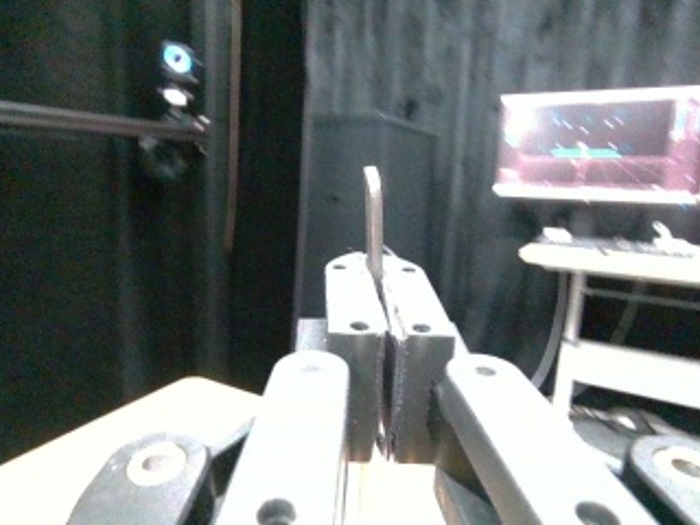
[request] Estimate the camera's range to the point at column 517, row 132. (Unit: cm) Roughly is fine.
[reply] 173 cm
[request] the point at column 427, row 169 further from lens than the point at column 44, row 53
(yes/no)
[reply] yes
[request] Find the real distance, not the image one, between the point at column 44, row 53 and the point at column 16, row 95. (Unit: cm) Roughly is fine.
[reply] 13 cm
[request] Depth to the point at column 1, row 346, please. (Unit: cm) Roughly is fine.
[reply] 108 cm
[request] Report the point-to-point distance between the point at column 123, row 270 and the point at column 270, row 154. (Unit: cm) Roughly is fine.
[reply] 56 cm
